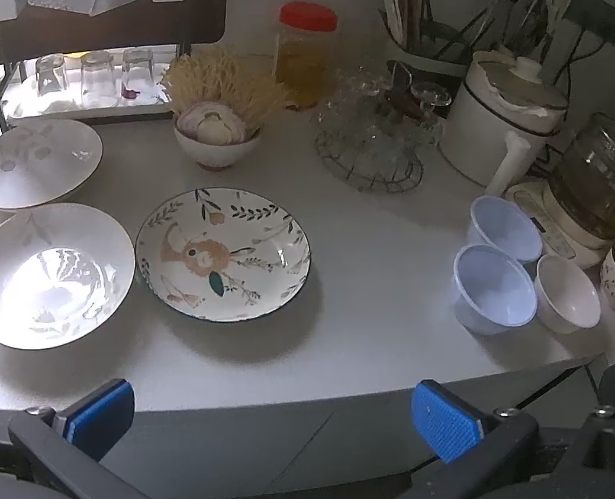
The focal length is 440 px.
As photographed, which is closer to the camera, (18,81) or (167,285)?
(167,285)

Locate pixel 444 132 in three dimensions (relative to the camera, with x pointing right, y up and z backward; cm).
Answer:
(23.5, 20.1, -72.3)

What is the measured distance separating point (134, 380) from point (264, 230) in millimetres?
226

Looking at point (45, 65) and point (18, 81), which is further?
point (18, 81)

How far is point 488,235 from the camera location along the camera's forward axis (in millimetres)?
619

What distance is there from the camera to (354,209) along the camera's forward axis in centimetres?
59.1

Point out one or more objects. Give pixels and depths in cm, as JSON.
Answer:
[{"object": "garlic bowl", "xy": [218, 138], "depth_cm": 51.3}, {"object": "floral plate", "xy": [222, 255], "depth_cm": 48.0}, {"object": "small white bowl", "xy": [566, 292], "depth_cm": 56.8}, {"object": "dish rack", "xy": [99, 16], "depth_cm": 52.0}]

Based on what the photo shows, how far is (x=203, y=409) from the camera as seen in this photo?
1.219 feet

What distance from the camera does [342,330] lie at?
0.460 meters

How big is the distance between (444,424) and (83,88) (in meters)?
0.697

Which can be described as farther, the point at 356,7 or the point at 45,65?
the point at 356,7

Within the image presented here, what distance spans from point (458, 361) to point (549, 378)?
215 millimetres

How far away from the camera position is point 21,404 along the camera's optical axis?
327 mm

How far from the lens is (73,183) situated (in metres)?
0.502

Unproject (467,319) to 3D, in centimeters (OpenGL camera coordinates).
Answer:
(18.6, -7.8, -49.0)

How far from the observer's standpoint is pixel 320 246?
21.00 inches

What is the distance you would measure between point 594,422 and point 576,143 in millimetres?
652

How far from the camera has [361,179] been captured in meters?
0.628
